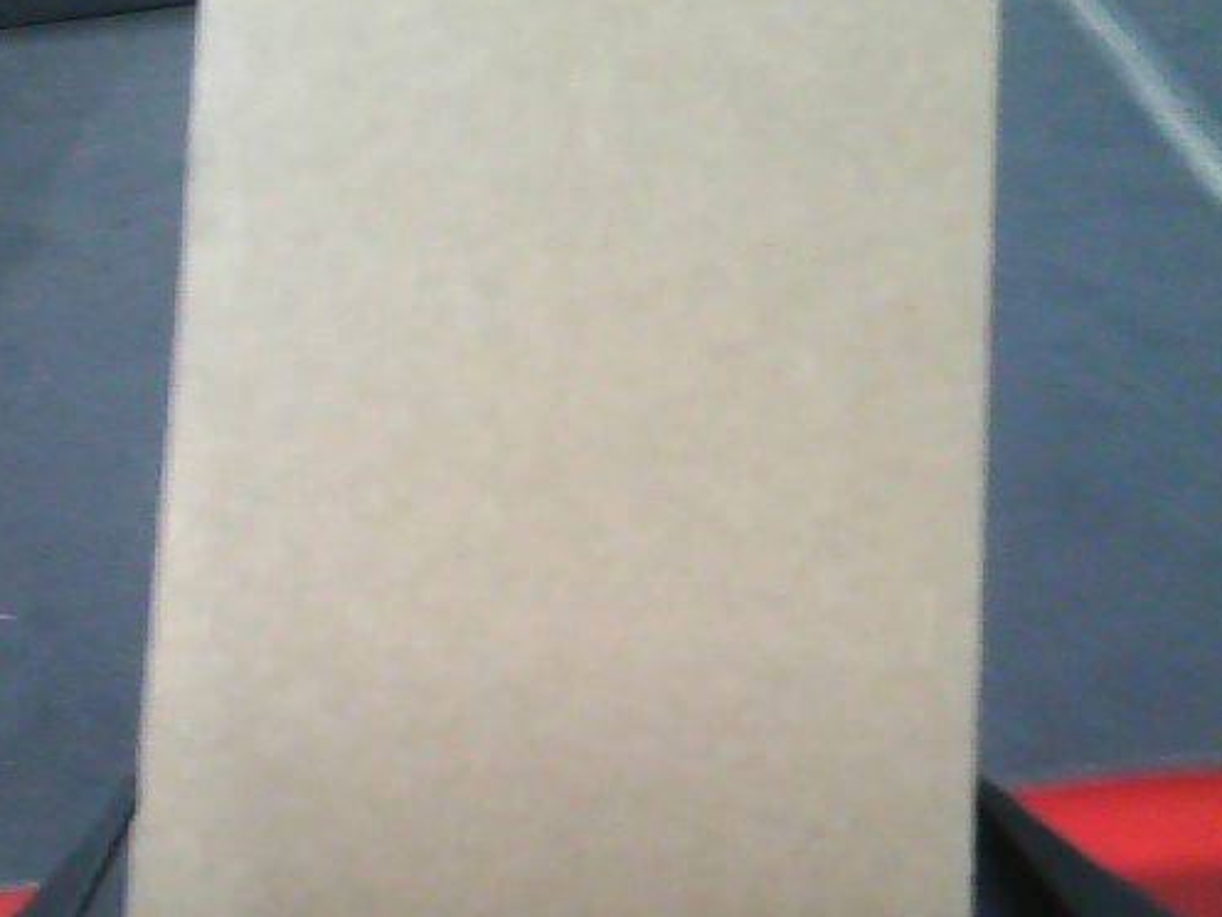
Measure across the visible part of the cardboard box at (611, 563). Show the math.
Real size ≈ 5.5 cm
Endpoints: (158, 550), (980, 574)
Size in the image = sqrt((980 - 158)^2 + (574 - 550)^2) = 822 px
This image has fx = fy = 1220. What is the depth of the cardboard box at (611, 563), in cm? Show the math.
Distance from the camera = focal length * real size / size in the image = 1220 * 5.5 / 822 = 8.2 cm
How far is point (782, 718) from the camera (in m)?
0.080
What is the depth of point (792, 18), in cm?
8.3
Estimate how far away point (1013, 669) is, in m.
0.422
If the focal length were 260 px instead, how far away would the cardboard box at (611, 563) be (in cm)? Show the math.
Distance from the camera = focal length * real size / size in the image = 260 * 5.5 / 822 = 1.7 cm
